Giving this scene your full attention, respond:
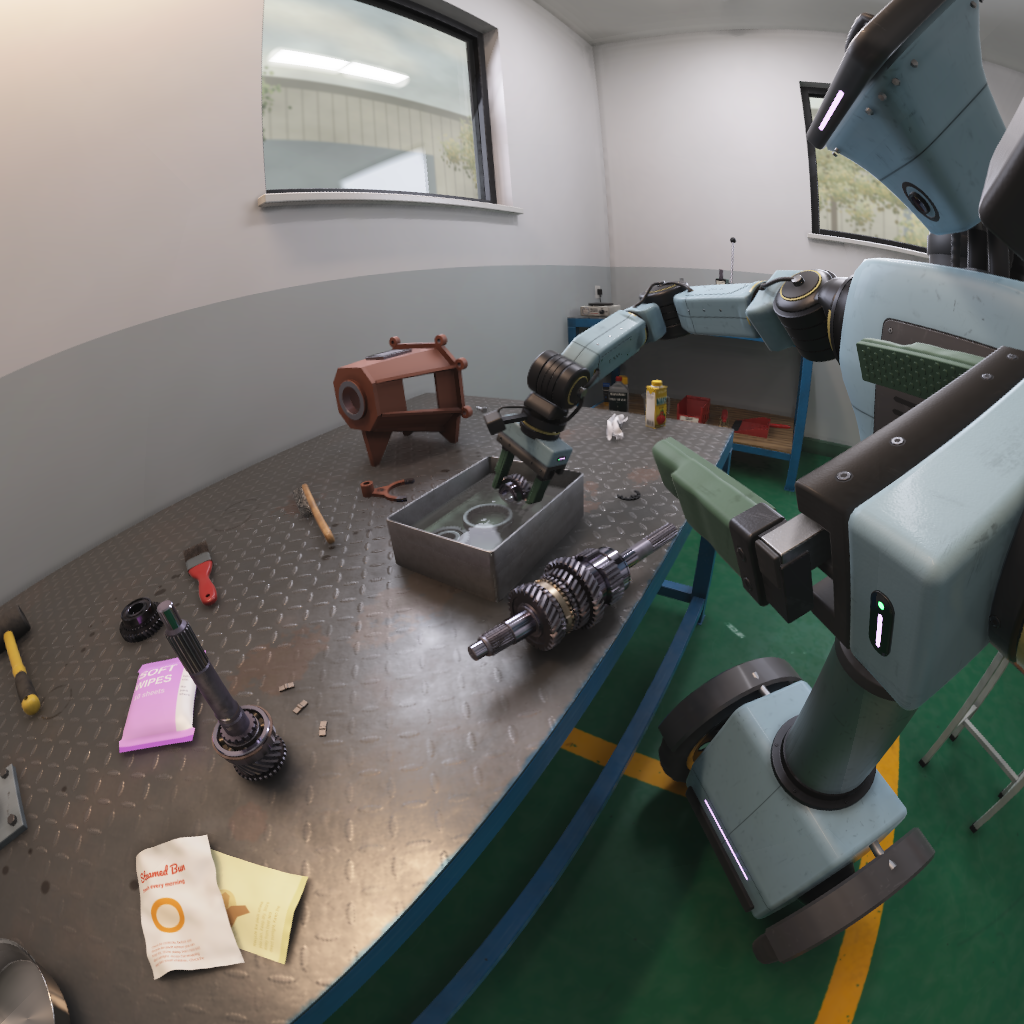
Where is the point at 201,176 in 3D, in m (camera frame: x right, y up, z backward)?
(-0.788, 0.852, -0.786)

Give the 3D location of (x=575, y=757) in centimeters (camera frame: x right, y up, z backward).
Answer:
(15.5, -59.9, -102.9)

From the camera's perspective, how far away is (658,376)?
117.89 inches

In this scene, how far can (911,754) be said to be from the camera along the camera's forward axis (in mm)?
804

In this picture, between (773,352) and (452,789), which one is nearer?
(452,789)

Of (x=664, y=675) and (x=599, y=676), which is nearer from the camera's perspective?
(x=599, y=676)

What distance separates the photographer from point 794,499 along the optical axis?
81.60 inches

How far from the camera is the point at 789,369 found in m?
2.464

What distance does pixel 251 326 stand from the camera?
3.490 ft

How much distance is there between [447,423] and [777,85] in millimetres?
2907

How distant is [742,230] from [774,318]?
2.471 m

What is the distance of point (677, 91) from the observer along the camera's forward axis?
1.953 m

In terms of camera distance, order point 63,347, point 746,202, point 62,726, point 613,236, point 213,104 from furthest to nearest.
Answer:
point 613,236, point 746,202, point 213,104, point 63,347, point 62,726

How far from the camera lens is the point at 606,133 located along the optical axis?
7.677ft

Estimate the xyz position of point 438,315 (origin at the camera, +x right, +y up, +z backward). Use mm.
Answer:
(-279, 745, -1656)

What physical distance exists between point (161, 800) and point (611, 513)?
0.760m

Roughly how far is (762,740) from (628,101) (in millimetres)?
3406

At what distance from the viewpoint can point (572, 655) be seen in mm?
503

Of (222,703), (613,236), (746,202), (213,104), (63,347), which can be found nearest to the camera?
(222,703)

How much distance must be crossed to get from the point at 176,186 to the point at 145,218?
11.7cm

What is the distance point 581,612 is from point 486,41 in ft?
8.389

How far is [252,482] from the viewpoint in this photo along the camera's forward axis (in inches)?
41.24

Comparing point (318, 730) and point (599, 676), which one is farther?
point (599, 676)
